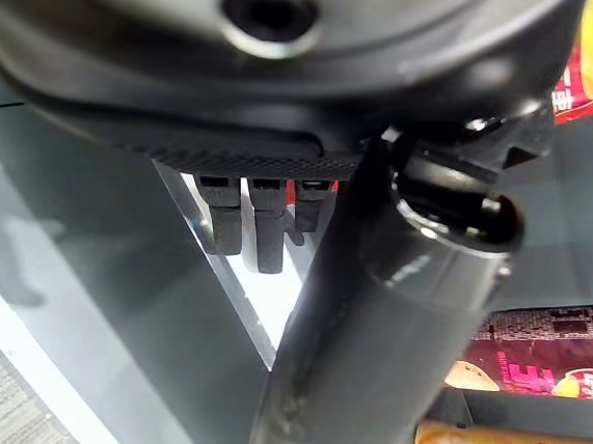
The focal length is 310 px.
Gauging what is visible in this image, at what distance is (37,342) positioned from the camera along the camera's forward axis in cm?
36.5

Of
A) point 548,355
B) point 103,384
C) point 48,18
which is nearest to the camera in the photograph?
point 48,18

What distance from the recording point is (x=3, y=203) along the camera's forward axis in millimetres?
365

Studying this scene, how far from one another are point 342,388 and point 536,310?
234 millimetres

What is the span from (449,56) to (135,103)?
0.161 feet

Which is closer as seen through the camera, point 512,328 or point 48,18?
point 48,18

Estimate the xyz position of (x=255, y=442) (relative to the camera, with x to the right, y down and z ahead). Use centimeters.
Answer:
(-1.1, 6.0, 8.3)

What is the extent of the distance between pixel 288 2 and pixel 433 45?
21mm

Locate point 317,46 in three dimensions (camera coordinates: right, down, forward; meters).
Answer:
(0.003, -0.025, 0.047)

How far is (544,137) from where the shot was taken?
0.219 ft

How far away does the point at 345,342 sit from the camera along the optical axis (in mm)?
62

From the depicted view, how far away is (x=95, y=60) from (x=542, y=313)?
28.1 centimetres

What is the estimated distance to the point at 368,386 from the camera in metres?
0.064

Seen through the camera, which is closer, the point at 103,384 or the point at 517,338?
the point at 517,338

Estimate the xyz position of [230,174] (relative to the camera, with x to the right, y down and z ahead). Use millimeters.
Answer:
(-18, -13, 86)

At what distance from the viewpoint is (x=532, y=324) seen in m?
0.215

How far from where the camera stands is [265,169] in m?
0.080

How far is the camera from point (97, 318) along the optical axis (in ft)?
1.360

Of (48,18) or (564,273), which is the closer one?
(48,18)

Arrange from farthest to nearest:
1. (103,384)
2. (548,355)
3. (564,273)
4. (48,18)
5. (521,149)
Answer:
(103,384)
(564,273)
(548,355)
(521,149)
(48,18)

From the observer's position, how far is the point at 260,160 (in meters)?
0.073

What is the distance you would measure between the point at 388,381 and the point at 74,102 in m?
0.076

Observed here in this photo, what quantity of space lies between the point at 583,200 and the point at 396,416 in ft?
1.139
